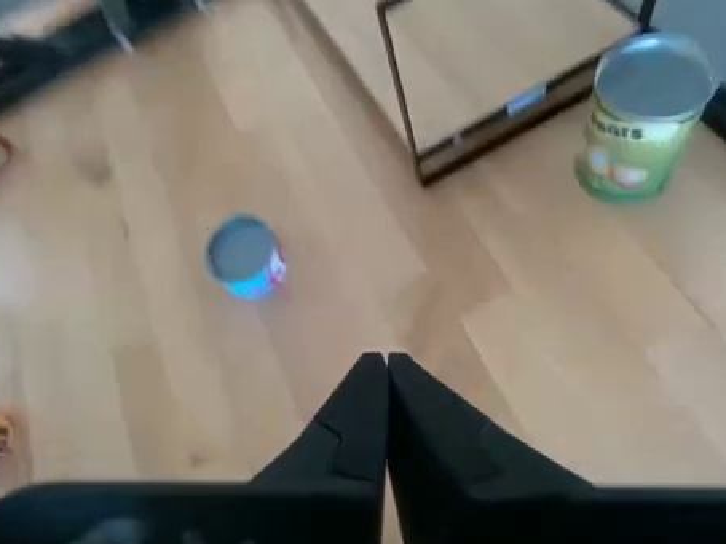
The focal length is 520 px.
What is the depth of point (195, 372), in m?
0.437
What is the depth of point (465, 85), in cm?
41.9
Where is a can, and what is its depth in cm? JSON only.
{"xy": [658, 82], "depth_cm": 31.4}
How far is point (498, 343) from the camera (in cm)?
37.7
